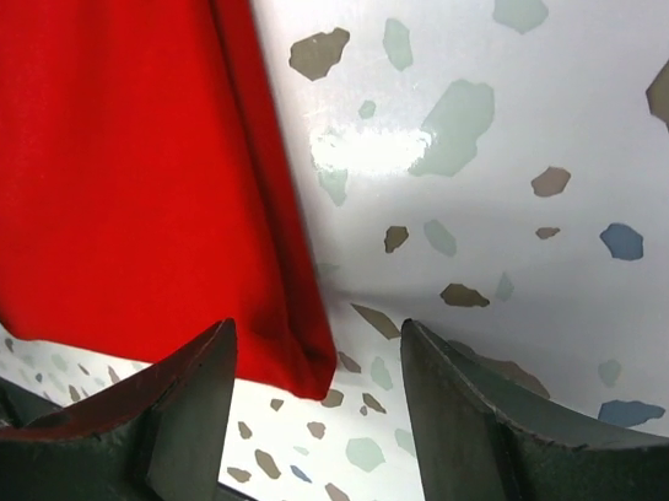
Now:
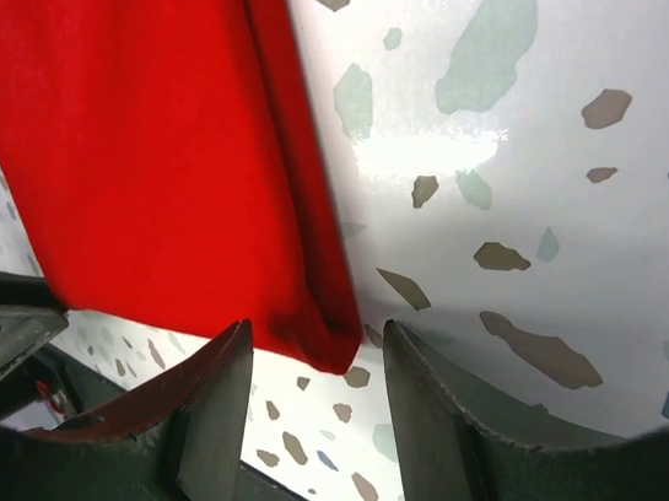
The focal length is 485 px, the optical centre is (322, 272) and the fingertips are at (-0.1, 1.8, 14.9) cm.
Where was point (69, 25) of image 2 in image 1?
[31, 70]
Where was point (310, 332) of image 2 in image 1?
[289, 354]
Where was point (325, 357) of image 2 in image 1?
[303, 378]
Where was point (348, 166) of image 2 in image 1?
[323, 214]
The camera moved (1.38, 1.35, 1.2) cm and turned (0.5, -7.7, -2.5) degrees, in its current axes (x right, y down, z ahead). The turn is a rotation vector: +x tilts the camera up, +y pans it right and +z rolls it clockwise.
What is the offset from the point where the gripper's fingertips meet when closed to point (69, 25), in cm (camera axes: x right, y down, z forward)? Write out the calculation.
Same point in image 1: (31, 70)
Lens distortion: small
With the camera's turn undone = (31, 70) rotated by (-0.5, 7.7, 2.5) degrees = (122, 78)
Shift in x = 122 - 69 = 53 px
Pixels from centre = 122 - 322 = -200 px
Depth = (focal length · move right - pixels from centre · move ahead) / shift = (485 · 1.38 - (-200) · 1.2) / 53 = (669.3 - (-240)) / 53 = 909.3 / 53 = 17.2 cm
Right of the camera ≈ -9.1 cm
Down from the camera ≈ -8.9 cm
From the fingertips = (right, down, depth) - fingertips = (-9.1, -8.9, 17.2) - (-0.1, 1.8, 14.9) = (-9.0, -10.7, 2.3) cm
Is that point where the fingertips would close? no
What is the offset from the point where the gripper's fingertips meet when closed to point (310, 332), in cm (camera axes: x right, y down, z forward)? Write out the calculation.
Same point in image 1: (289, 354)
Lens distortion: small
With the camera's turn undone = (289, 354) rotated by (-0.5, 7.7, 2.5) degrees = (351, 358)
Shift in x = 351 - 310 = 41 px
Pixels from centre = 351 - 322 = 29 px
Depth = (focal length · move right - pixels from centre · move ahead) / shift = (485 · 1.38 - 29 · 1.2) / 41 = (669.3 - 34.8) / 41 = 634.5 / 41 = 15.5 cm
Right of the camera = (x - centre x) · depth / focal length = (310 - 322) · 15.5 / 485 = -0.4 cm
Down from the camera = (y - centre y) · depth / focal length = (332 - 272) · 15.5 / 485 = 1.9 cm
From the fingertips = (right, down, depth) - fingertips = (-0.4, 1.9, 15.5) - (-0.1, 1.8, 14.9) = (-0.3, 0.1, 0.6) cm
Is that point where the fingertips would close? yes
